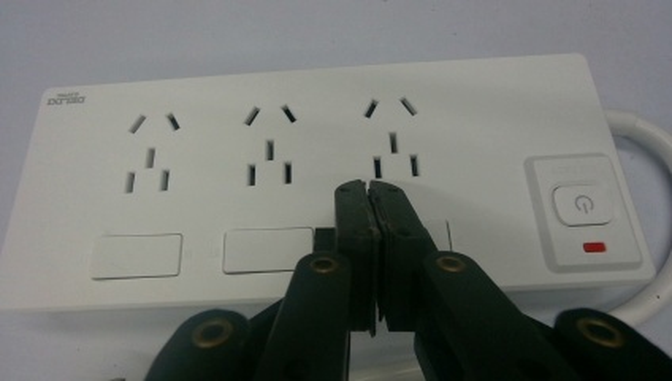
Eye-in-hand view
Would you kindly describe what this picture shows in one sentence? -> A dark gripper with its jaws close together is held over a white power strip that has sockets, rectangular switches, a power button and a small red indicator, resting on a pale surface.
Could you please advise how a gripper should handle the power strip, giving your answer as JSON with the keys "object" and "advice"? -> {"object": "power strip", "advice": "Hold it by its outer edges, keep the jaws out of the socket slots, and avoid pulling on the cable."}
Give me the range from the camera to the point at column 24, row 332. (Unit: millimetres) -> 131mm
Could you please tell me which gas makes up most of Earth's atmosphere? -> Nitrogen
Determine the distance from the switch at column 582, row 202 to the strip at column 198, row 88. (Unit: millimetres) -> 141mm
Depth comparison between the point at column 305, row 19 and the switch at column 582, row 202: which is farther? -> the point at column 305, row 19
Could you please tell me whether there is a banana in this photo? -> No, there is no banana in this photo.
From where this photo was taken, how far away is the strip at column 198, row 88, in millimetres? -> 133mm
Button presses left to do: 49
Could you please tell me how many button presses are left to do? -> 49 button presses
